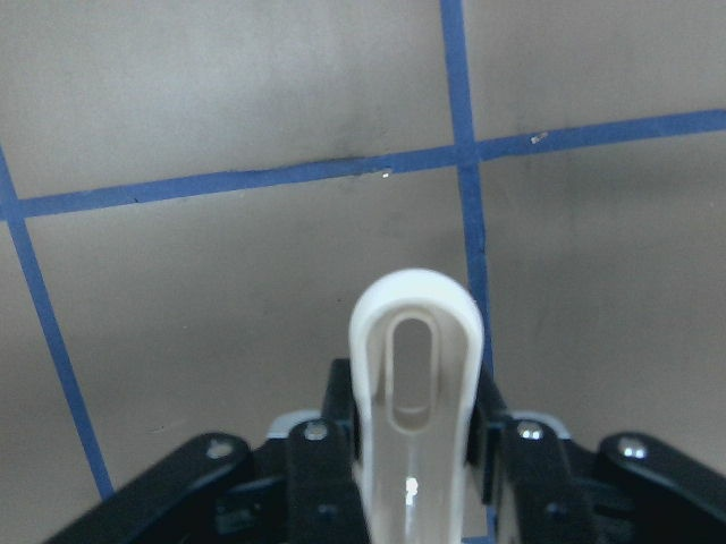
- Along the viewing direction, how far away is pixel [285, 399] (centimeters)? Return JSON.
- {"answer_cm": 30.1}
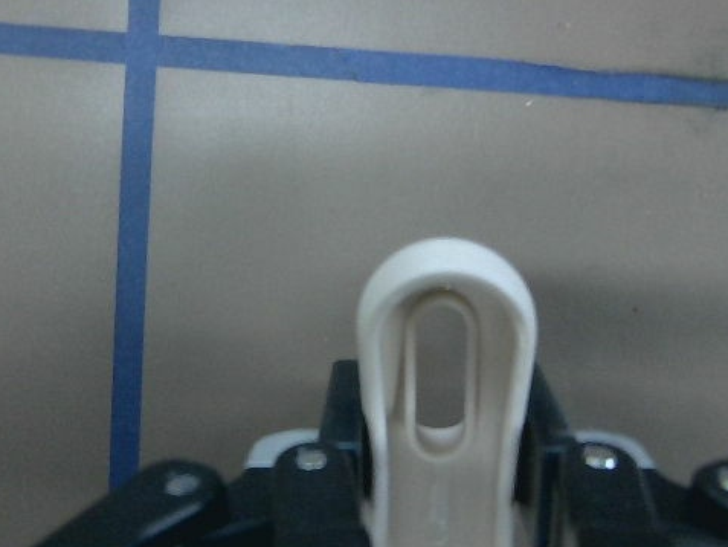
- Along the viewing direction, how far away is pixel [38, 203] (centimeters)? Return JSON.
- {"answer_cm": 23.3}
